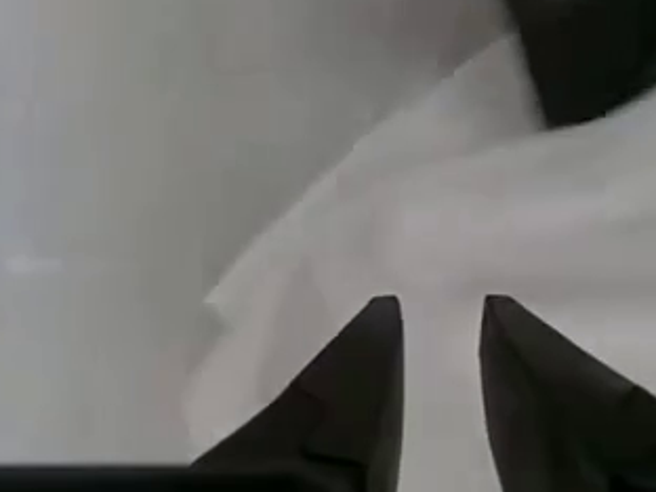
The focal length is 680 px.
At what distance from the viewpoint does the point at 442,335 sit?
0.150 meters

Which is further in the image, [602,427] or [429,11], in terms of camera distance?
[429,11]

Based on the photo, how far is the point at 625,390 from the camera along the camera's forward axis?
0.073 meters

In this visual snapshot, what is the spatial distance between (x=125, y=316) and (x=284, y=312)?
37 mm

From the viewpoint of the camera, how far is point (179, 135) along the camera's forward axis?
0.160m

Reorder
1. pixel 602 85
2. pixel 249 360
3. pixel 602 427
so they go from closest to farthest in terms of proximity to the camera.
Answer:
pixel 602 427, pixel 602 85, pixel 249 360

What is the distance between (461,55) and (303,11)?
0.122 ft

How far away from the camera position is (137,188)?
16.1 cm

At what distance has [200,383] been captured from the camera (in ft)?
0.525

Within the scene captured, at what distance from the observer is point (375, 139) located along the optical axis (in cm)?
15.3

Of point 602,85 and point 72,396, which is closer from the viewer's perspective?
point 602,85

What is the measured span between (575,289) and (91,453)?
116 millimetres

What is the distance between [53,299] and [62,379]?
19 millimetres

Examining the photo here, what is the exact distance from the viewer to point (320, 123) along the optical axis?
0.155 metres

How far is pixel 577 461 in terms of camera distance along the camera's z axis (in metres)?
0.066

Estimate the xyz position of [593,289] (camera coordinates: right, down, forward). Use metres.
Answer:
(0.057, 0.009, 0.143)

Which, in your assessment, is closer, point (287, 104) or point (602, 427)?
point (602, 427)

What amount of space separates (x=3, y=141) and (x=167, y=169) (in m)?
0.041

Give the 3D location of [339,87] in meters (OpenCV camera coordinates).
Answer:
(0.003, -0.036, 0.154)

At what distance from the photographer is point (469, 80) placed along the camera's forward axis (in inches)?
5.88

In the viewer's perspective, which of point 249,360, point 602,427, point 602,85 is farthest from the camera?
point 249,360

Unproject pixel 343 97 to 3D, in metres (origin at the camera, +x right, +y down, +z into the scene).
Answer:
(0.004, -0.034, 0.154)

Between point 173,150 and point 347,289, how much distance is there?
0.168ft
